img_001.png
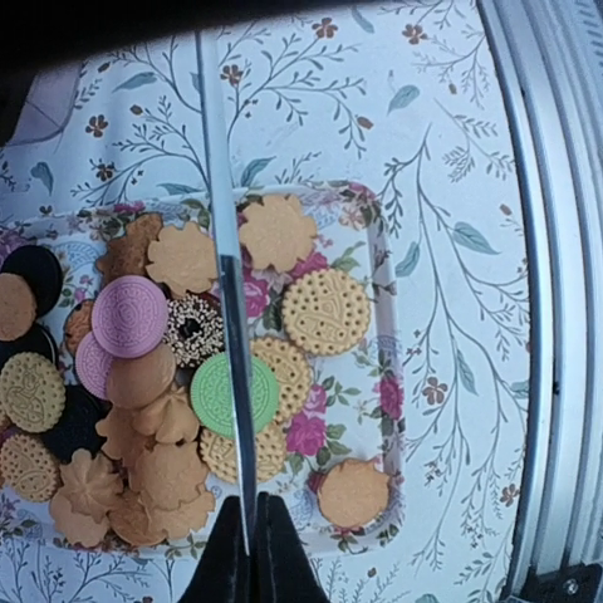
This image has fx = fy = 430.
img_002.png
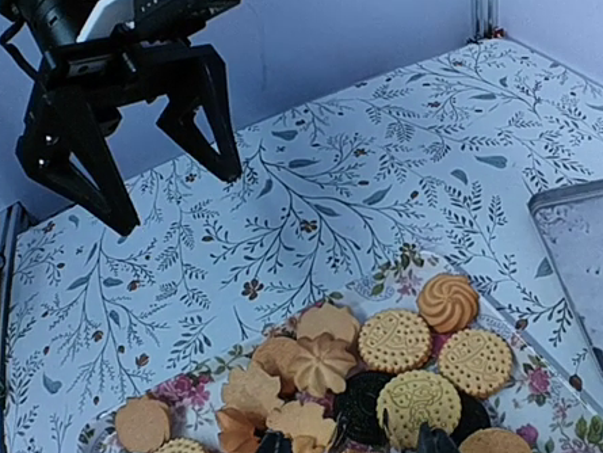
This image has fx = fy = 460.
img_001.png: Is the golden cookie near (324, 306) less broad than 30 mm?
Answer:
no
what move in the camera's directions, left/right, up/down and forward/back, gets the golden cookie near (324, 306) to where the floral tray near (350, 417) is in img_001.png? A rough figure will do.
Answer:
17 mm to the right, 63 mm down, 6 mm forward
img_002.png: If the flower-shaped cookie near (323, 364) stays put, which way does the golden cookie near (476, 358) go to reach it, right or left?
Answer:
left
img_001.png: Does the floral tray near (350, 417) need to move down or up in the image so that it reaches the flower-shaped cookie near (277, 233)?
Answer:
up
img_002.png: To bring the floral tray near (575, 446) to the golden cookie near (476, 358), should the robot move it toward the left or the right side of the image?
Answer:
left
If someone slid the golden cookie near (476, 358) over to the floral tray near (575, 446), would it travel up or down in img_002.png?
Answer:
down
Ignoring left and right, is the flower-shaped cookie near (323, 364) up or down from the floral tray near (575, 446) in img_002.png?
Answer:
up
